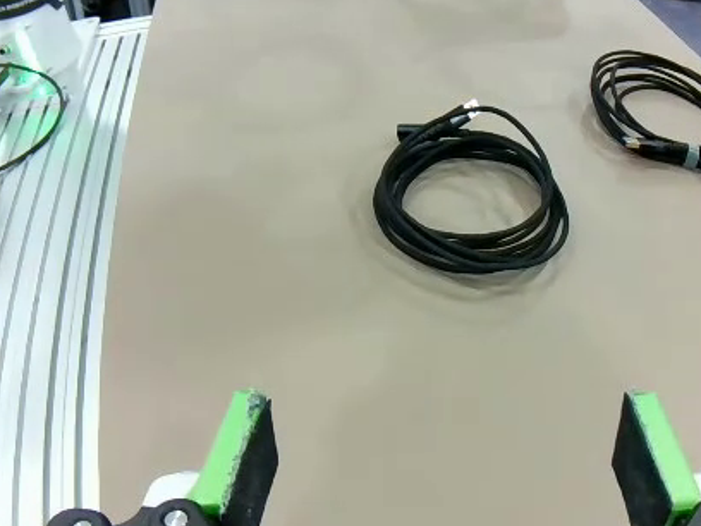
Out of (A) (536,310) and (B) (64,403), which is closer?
(A) (536,310)

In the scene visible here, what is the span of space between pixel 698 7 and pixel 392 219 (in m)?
3.103

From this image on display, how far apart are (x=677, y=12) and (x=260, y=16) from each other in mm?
2759

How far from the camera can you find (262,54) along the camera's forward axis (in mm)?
577

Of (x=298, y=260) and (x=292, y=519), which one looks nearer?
(x=292, y=519)

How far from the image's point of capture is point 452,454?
0.311 metres

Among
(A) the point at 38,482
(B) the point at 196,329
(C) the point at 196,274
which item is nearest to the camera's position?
(B) the point at 196,329

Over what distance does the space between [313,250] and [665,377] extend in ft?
0.779

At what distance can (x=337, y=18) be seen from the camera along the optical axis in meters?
0.625

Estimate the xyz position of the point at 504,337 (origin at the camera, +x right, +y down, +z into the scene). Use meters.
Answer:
(0.091, 0.045, 0.358)

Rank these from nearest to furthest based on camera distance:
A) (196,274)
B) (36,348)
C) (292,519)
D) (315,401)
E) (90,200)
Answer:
(292,519) < (315,401) < (196,274) < (36,348) < (90,200)

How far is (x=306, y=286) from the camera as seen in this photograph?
1.274ft

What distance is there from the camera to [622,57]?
0.533 m

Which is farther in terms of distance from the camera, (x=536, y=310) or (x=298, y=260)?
(x=298, y=260)

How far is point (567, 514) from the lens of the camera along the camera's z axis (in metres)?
0.284

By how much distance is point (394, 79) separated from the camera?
54.3 centimetres

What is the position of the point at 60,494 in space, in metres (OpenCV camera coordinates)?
(-0.237, 0.184, 0.439)

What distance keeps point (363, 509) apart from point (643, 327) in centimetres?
20.8

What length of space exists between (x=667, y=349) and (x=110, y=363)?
1.115 feet

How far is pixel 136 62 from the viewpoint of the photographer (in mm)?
863

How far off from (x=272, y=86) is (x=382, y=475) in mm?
363

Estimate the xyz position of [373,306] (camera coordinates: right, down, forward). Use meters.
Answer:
(0.014, 0.027, 0.376)

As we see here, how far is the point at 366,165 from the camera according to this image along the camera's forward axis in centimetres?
46.4
